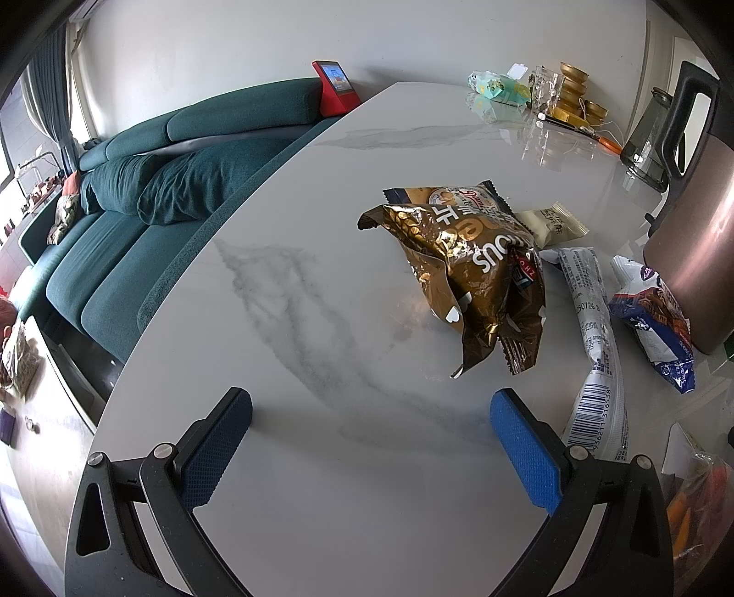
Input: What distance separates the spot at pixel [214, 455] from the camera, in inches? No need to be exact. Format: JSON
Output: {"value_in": 3}
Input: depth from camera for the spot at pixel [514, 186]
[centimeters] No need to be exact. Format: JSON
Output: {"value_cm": 23}
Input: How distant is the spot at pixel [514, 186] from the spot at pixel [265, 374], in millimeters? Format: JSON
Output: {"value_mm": 264}
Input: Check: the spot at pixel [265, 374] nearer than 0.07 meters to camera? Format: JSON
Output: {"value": false}
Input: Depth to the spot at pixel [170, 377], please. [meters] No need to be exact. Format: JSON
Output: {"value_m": 0.12}
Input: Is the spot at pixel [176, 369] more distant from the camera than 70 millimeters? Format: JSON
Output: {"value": true}
